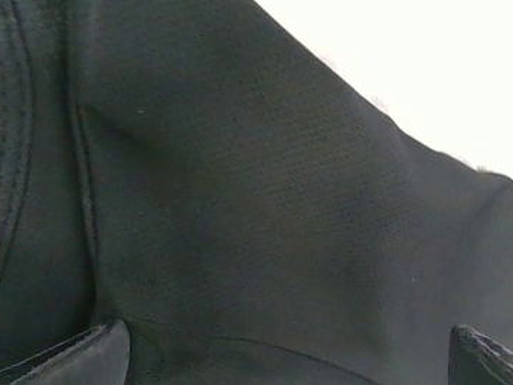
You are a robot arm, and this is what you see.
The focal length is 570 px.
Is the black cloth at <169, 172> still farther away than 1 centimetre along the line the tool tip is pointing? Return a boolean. True
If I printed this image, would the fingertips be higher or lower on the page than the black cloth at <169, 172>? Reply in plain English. In the image, the fingertips appear lower than the black cloth at <169, 172>.
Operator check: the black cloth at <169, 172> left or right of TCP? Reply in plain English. Relative to the gripper, the black cloth at <169, 172> is on the left.
